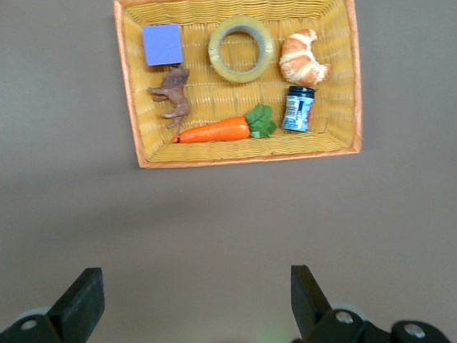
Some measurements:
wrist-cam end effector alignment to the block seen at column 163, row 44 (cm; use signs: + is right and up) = [-7.6, +19.7]
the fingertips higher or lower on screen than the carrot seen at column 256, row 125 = lower
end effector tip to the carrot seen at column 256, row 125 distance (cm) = 43.5
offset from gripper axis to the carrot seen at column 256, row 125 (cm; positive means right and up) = [+8.2, +6.5]
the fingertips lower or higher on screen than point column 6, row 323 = higher
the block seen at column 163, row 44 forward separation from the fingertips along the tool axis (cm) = 37.9
